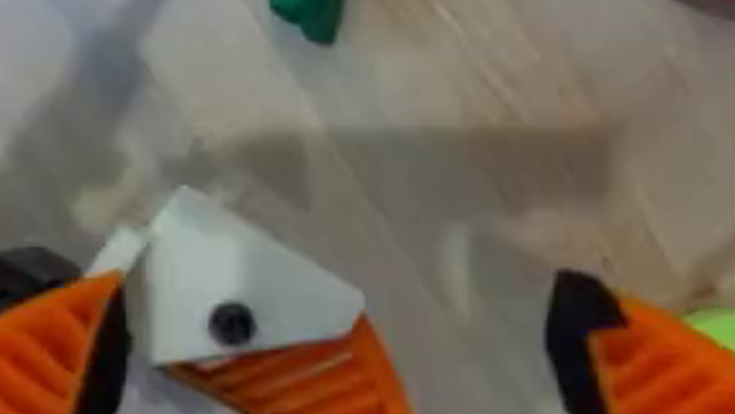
the surface at 448,65 depth value = 38.9 centimetres
camera depth of the surface at 307,52 = 38.5 centimetres
the surface at 376,29 z-depth = 38.7 centimetres
the surface at 718,309 depth value = 39.7 centimetres
the surface at 512,150 z distance from camera = 39.3 centimetres
camera-to-surface at 391,14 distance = 38.7 centimetres
the surface at 409,52 distance from viewpoint = 38.8 centimetres
